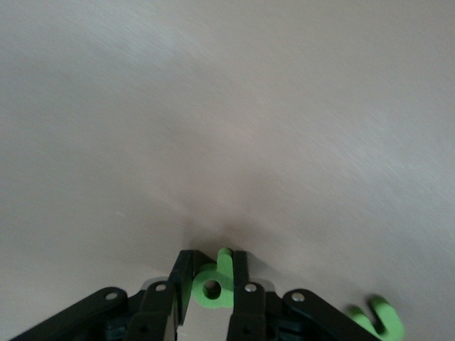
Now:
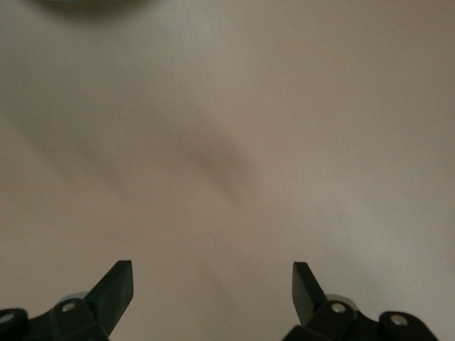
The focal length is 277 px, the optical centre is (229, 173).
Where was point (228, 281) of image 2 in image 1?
[165, 258]
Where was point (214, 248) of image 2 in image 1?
[122, 215]
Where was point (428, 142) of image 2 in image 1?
out of view
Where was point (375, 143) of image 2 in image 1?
out of view
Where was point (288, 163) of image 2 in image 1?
[168, 36]
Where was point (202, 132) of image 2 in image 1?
[24, 46]
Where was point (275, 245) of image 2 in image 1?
[206, 175]
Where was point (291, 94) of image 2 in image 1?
out of view
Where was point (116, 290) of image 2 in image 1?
on the gripper
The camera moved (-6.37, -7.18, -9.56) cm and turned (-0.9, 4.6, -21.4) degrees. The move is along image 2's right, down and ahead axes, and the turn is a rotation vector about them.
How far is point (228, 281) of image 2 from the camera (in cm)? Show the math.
In image 1: (165, 258)
Lens distortion: small
Corrected for the turn = (165, 258) rotated by (0.9, -4.6, 21.4) degrees = (115, 222)
Parallax in x = 115 - 228 = -113 px
Pixels from centre = 115 - 229 = -114 px
Depth = (focal length × move right - pixels from centre × move ahead) / parallax = (277 × (-6.37) - (-114) × (-9.56)) / (-113) = (-1764.49 - 1089.84) / (-113) = -2854.33 / (-113) = 25.3 cm
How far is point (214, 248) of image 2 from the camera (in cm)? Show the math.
In image 1: (122, 215)
Lens distortion: small
Corrected for the turn = (122, 215) rotated by (0.9, -4.6, 21.4) degrees = (89, 165)
Parallax in x = 89 - 214 = -125 px
Pixels from centre = 89 - 229 = -140 px
Depth = (focal length × move right - pixels from centre × move ahead) / parallax = (277 × (-6.37) - (-140) × (-9.56)) / (-125) = (-1764.49 - 1338.4) / (-125) = -3102.89 / (-125) = 24.8 cm
